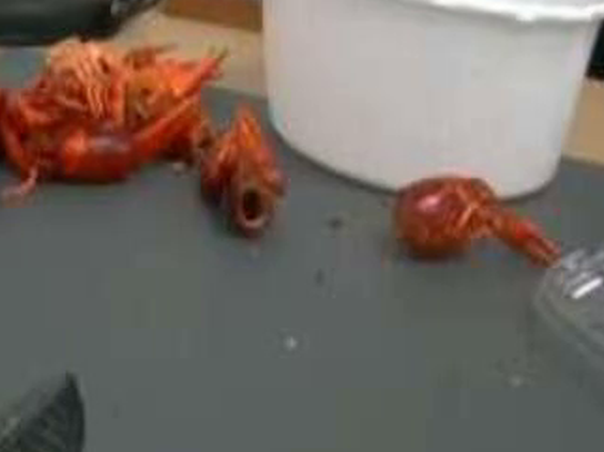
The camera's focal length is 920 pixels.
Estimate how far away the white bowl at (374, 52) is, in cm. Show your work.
Actual span: about 18.3 cm
Edges: (262, 30), (577, 93)
Apparent span = sqrt((577 - 262)^2 + (93 - 30)^2) = 321 px
Distance from the camera = focal length * actual span / apparent span = 920 * 18.3 / 321 = 52.4 cm
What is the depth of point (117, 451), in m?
0.299
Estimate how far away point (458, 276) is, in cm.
44.3
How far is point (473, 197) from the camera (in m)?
0.454
